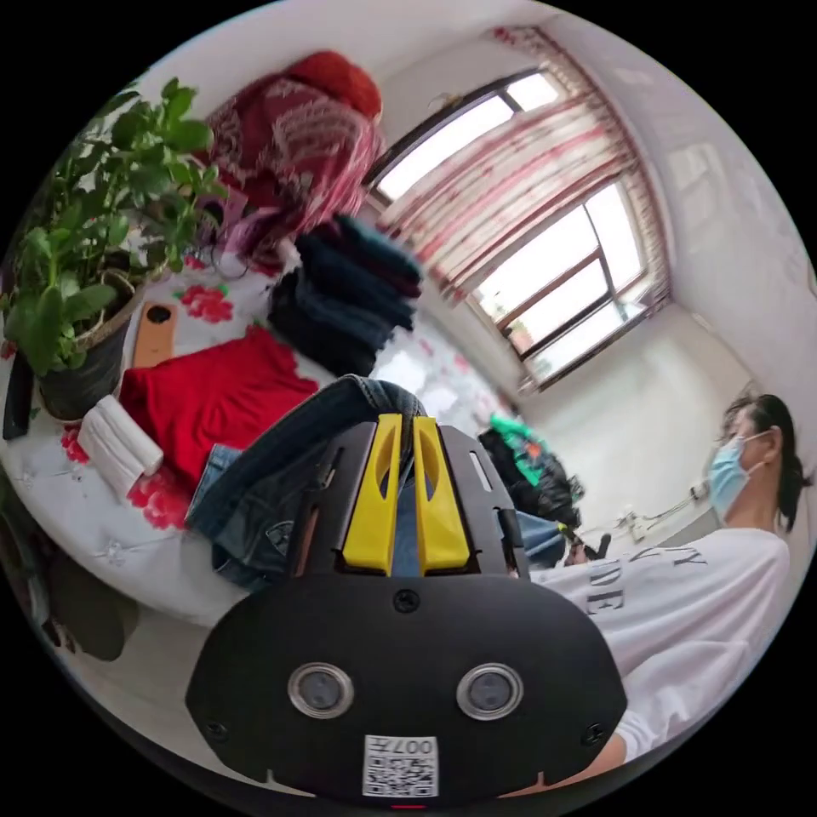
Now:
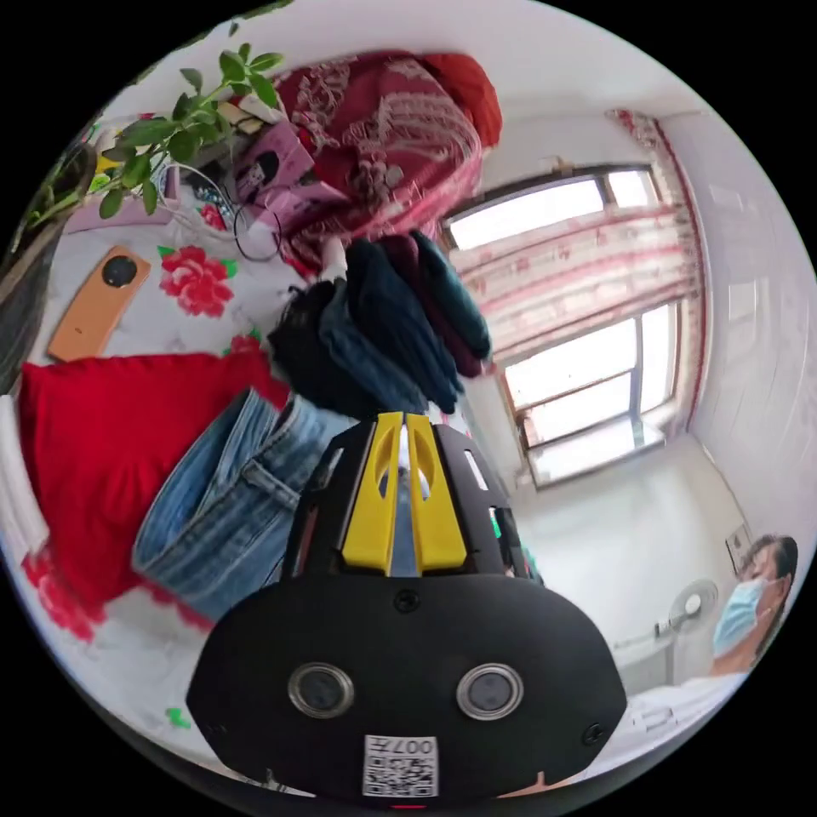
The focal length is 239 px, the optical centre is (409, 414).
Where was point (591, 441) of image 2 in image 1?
[580, 333]
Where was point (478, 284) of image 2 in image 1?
[419, 225]
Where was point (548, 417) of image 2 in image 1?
[531, 322]
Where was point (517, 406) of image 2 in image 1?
[497, 321]
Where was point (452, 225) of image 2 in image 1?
[377, 184]
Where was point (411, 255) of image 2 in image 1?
[336, 235]
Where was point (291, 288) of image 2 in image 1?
[267, 287]
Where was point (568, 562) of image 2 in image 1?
[592, 450]
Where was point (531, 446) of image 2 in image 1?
[523, 354]
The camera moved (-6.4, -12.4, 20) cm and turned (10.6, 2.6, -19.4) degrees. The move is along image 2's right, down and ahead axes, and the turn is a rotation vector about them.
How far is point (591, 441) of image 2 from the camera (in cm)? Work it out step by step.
In image 1: (580, 333)
Lens distortion: too large to triangulate
Depth by eye ≈ 226.8 cm
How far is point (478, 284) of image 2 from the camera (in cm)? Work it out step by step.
In image 1: (419, 225)
Lens distortion: too large to triangulate
Depth by eye ≈ 144.5 cm
